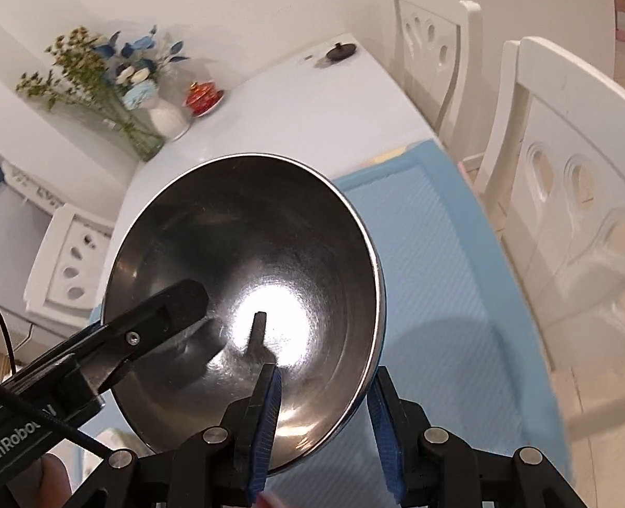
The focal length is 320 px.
Looking at the spot at pixel (x=195, y=80) and the spot at pixel (x=464, y=114), the camera sits closer to the spot at pixel (x=464, y=114).
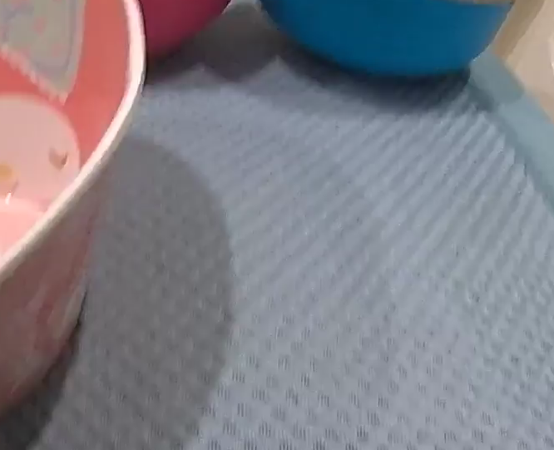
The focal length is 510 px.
Looking at the spot at pixel (x=444, y=27) and the spot at pixel (x=209, y=274), the camera sits closer to the spot at pixel (x=209, y=274).
